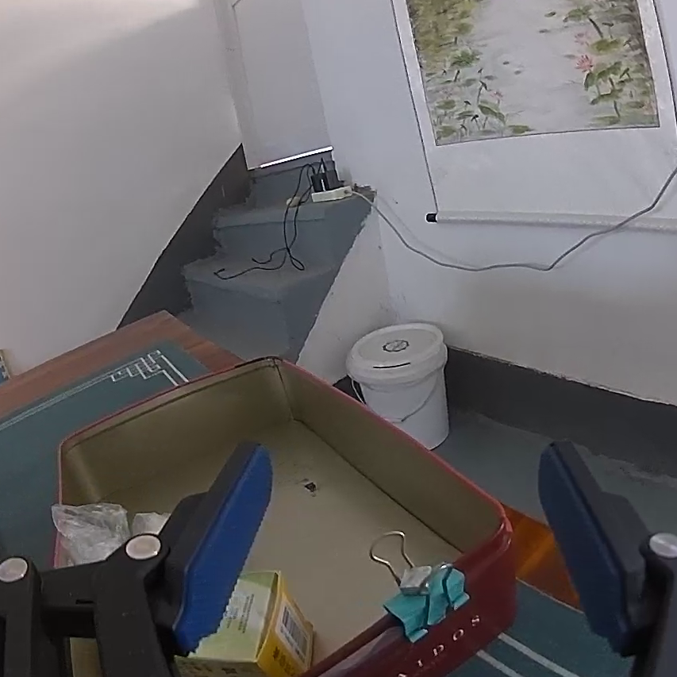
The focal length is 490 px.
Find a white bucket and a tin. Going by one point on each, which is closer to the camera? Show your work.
White bucket: at (402, 384), depth ~ 141.0 cm
Tin: at (414, 646), depth ~ 13.4 cm
Depths: 13.4 < 141.0
Answer: tin
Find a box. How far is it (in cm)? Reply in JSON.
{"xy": [255, 626], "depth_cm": 14.2}
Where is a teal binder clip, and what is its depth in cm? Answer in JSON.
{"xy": [430, 594], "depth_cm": 13.1}
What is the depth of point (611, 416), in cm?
121.3
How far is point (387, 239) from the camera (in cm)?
159.9
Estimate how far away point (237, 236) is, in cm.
196.9
